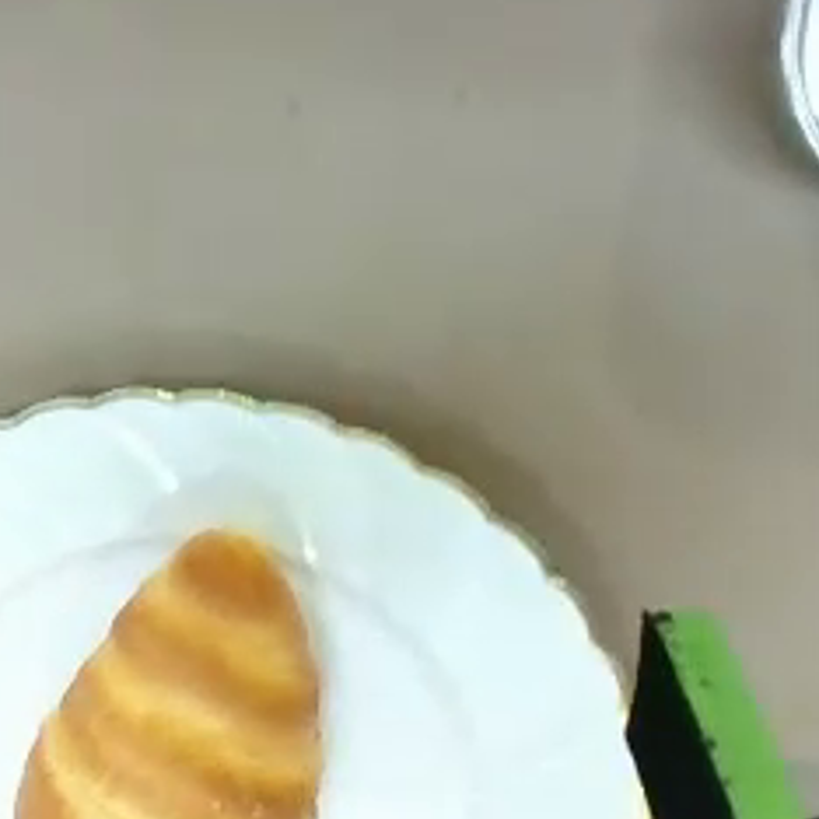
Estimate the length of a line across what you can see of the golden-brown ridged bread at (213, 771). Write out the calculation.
Actual size: about 6.8 cm
Edges: (26, 771), (320, 771)
Apparent size = 320 - 26 = 294 px
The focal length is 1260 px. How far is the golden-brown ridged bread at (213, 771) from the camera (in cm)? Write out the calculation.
Distance from the camera = focal length * actual size / apparent size = 1260 * 6.8 / 294 = 29.1 cm
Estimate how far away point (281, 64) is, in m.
0.280
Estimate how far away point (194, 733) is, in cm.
26.7
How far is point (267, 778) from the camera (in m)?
0.269
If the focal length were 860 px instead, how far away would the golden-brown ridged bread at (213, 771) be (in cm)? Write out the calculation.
Distance from the camera = focal length * actual size / apparent size = 860 * 6.8 / 294 = 19.9 cm
